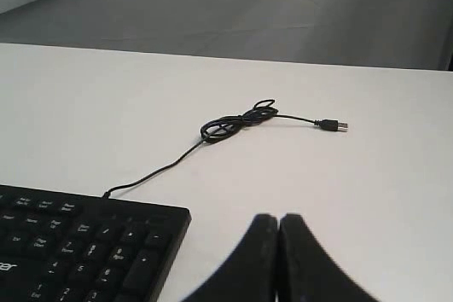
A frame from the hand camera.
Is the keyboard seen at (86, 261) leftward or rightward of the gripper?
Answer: left
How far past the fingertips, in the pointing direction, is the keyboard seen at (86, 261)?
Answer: 14.6 cm
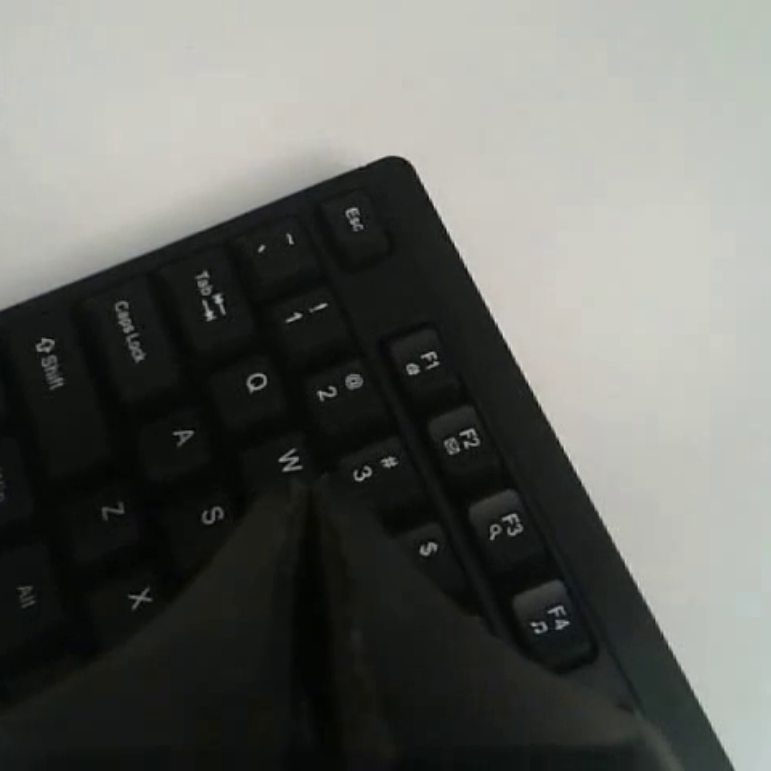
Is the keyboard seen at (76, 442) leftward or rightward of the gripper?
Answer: left
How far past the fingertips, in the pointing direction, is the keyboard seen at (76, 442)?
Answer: 5.3 cm
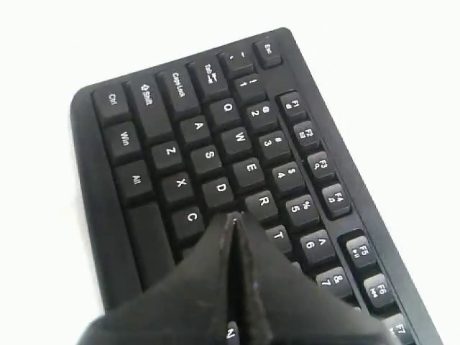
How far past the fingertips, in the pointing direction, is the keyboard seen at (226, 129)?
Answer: 8.7 cm
